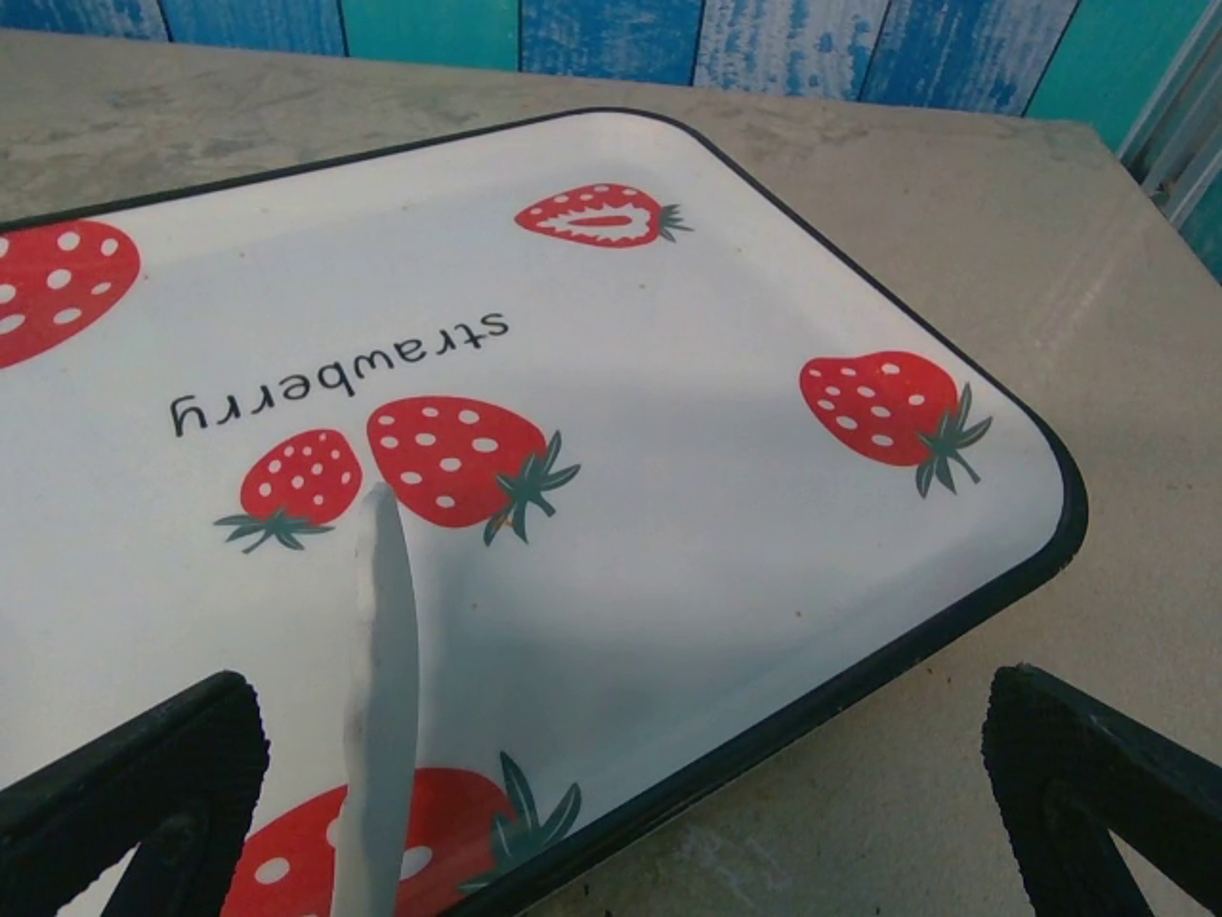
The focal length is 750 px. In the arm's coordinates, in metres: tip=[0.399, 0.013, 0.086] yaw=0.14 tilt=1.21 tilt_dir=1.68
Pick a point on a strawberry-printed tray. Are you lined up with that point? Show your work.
Strawberry-printed tray: pixel (707, 486)
Spot straight below the gripper: (592, 846)
Gap right in the image ≈ 0.032 m
Gap up in the image ≈ 0.098 m
Image right, in the arm's axes = (cos(yaw), sin(yaw)) = (cos(0.14), sin(0.14)) = (0.990, 0.140)
Image up, in the arm's axes = (-sin(yaw), cos(yaw)) = (-0.140, 0.990)
Move = gap right × image right + gap up × image up = 0.032 × (0.990, 0.140) + 0.098 × (-0.140, 0.990) = (0.018, 0.102) m
Target = tip + move = (0.399, 0.013) + (0.018, 0.102) = (0.417, 0.115) m
Length of the move = √(0.018² + 0.102²) = 0.104 m
Lined up (within 0.02 m)? 0.104 ≥ 0.02, so no
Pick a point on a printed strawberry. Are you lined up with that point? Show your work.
Printed strawberry: pixel (892, 405)
Spot straight below the gripper: (592, 846)
Gap right in the image ≈ 0.096 m
Gap up in the image ≈ 0.135 m
Image right, in the arm's axes = (cos(yaw), sin(yaw)) = (cos(0.14), sin(0.14)) = (0.990, 0.140)
Image up, in the arm's axes = (-sin(yaw), cos(yaw)) = (-0.140, 0.990)
Move = gap right × image right + gap up × image up = 0.096 × (0.990, 0.140) + 0.135 × (-0.140, 0.990) = (0.076, 0.147) m
Target = tip + move = (0.399, 0.013) + (0.076, 0.147) = (0.475, 0.160) m
Length of the move = √(0.076² + 0.147²) = 0.165 m
Lined up (within 0.02 m)? 0.165 ≥ 0.02, so no
